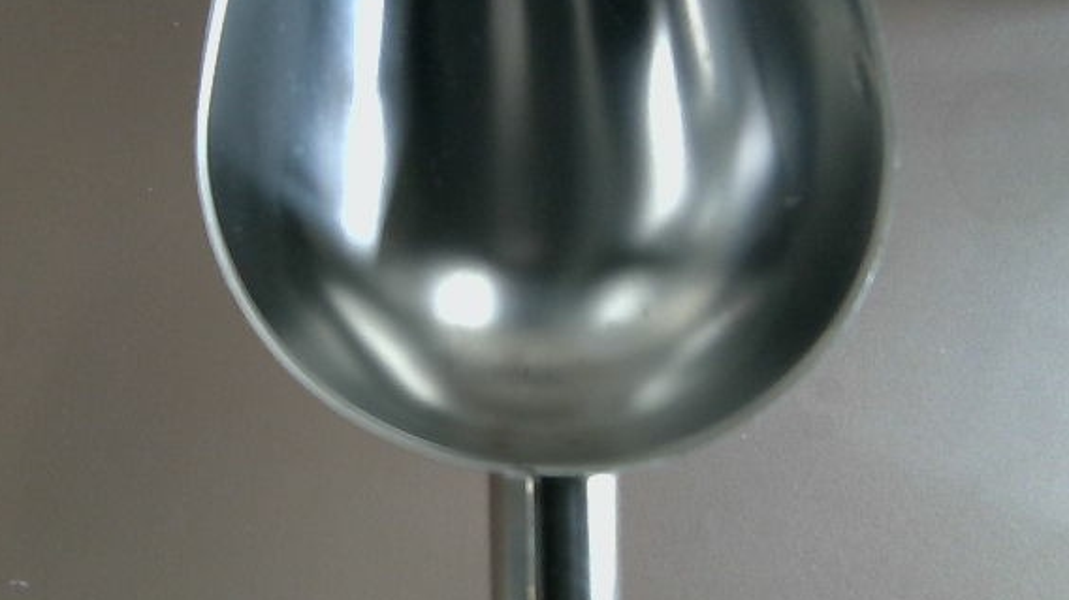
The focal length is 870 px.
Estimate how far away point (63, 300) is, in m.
0.299
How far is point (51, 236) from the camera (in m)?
0.299
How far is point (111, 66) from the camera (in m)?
0.307
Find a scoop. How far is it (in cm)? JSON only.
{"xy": [541, 142], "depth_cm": 15.2}
